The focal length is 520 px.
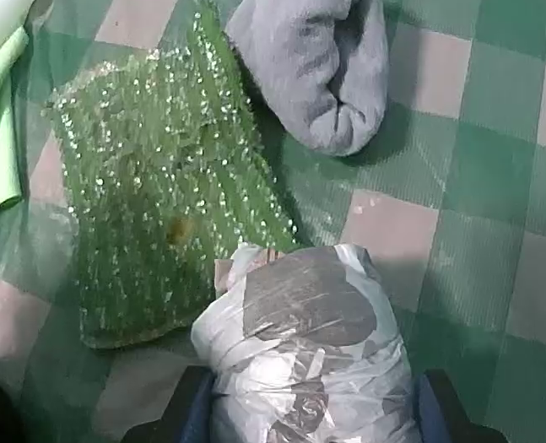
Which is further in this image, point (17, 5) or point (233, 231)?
point (17, 5)

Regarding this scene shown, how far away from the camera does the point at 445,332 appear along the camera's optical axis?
0.153 meters

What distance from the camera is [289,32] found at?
13.8 cm

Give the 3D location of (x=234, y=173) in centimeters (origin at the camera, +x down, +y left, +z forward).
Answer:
(-1.5, 1.2, 16.2)

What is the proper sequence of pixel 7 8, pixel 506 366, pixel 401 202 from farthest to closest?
pixel 7 8
pixel 401 202
pixel 506 366

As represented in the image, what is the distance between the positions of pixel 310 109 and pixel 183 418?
0.302ft

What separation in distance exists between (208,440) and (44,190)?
4.77 inches

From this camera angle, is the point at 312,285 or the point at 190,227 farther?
the point at 190,227

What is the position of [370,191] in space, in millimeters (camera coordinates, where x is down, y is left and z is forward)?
(-10, -32, 169)

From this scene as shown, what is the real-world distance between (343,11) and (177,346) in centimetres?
11.2

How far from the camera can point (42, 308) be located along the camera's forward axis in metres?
0.168

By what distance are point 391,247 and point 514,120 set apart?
6.5cm

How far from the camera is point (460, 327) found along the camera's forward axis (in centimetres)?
15.3

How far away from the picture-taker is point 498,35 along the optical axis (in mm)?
176

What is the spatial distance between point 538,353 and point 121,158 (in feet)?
0.495

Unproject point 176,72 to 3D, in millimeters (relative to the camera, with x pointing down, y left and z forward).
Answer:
(-51, 33, 172)

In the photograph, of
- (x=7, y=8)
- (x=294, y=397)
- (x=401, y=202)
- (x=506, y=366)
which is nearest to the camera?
(x=294, y=397)

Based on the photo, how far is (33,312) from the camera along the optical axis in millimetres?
168

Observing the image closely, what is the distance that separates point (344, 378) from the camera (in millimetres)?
98

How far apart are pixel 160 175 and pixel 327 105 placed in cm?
5.7

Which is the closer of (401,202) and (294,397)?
(294,397)

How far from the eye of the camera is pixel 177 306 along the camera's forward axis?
159mm

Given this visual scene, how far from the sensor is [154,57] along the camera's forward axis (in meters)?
0.187
